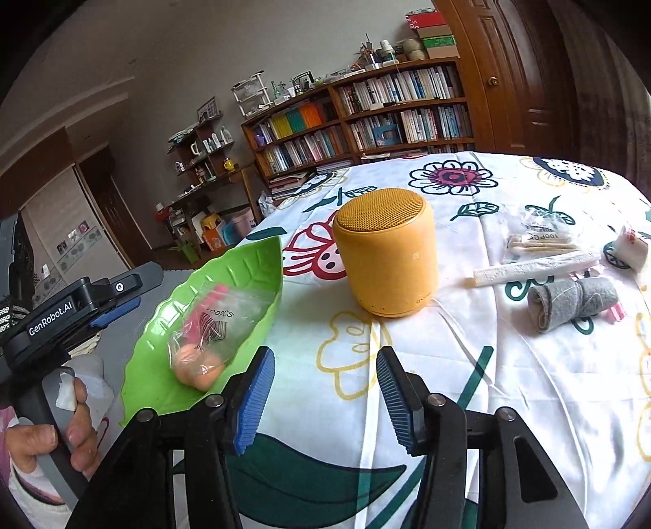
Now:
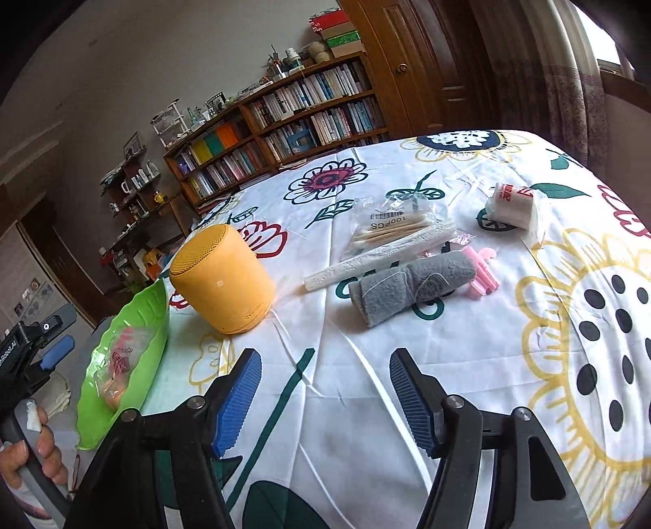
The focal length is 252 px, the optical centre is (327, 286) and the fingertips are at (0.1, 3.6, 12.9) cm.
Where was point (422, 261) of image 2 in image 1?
[588, 280]
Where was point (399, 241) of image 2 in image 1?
[560, 257]
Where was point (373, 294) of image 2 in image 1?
[558, 301]
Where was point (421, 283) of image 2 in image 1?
[587, 300]
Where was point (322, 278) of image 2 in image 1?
[493, 276]
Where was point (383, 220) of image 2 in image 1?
[537, 232]
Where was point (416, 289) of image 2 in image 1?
[583, 304]
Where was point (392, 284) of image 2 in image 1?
[571, 295]
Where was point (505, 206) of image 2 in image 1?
[628, 248]
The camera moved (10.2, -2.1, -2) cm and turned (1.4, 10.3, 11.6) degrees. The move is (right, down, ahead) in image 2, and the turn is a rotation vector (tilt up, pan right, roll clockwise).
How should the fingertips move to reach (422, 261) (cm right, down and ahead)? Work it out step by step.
Match in image 1: (588, 280)
Lens distortion: too large to triangulate
Depth ≈ 16.2 cm
Right of the camera ≈ 6.5 cm
Down from the camera ≈ -1.7 cm
Offset = (right, down, depth) − fingertips = (6.5, -1.7, 16.2) − (0.1, 3.6, 12.9) = (6.4, -5.3, 3.3) cm
Would the fingertips close on that exact spot? no
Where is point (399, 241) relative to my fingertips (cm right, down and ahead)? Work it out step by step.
Match in image 1: (560, 257)
Lens distortion: too large to triangulate
Depth ≈ 19.6 cm
Right of the camera ≈ 5.8 cm
Down from the camera ≈ -3.6 cm
Offset = (right, down, depth) − fingertips = (5.8, -3.6, 19.6) − (0.1, 3.6, 12.9) = (5.7, -7.2, 6.7) cm
Would the fingertips close on that exact spot? no
